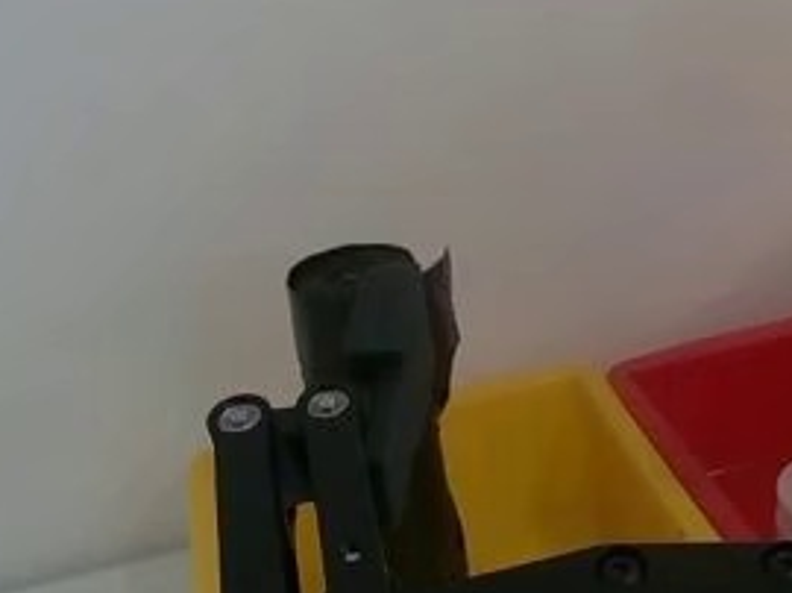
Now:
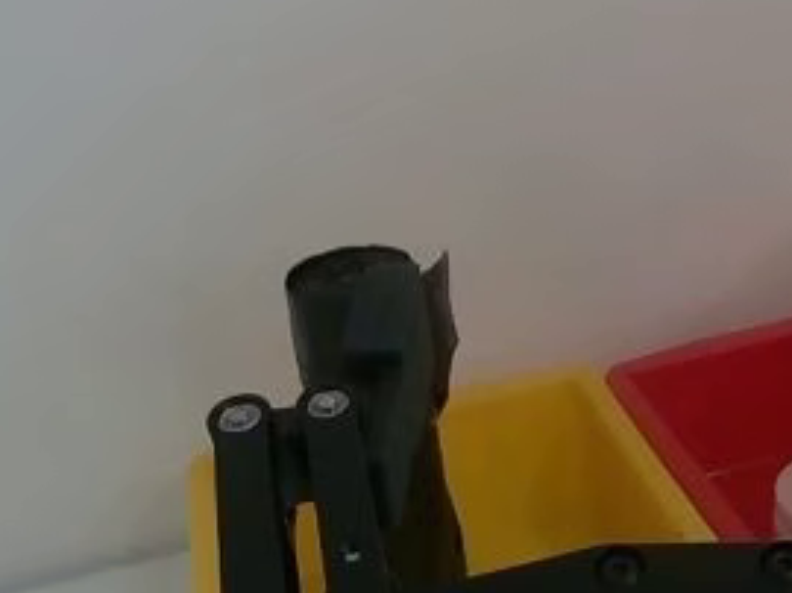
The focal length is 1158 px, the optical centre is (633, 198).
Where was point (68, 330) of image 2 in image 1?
[69, 328]
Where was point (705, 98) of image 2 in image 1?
[706, 97]
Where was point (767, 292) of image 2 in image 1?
[767, 291]
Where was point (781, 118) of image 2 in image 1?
[782, 117]
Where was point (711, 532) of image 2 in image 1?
[713, 531]
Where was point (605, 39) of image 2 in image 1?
[607, 38]
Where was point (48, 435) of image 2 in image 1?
[48, 434]
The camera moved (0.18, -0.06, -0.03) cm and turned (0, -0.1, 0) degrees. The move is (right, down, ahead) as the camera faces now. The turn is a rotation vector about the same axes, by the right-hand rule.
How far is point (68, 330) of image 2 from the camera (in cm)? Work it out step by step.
Same point in image 1: (69, 328)
Lens distortion: small
Without the rotation = (69, 328) rotated by (0, 0.1, 0) degrees = (71, 328)
Shift in x = 71 − 68 = 3 px, too small to triangulate
Depth by eye ≈ 47.7 cm
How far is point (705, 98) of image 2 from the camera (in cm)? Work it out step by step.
Same point in image 1: (706, 97)
Lens distortion: small
Without the rotation = (706, 97) rotated by (0, 0.1, 0) degrees = (708, 97)
Shift in x = 708 − 705 = 3 px, too small to triangulate
Depth by eye ≈ 56.0 cm
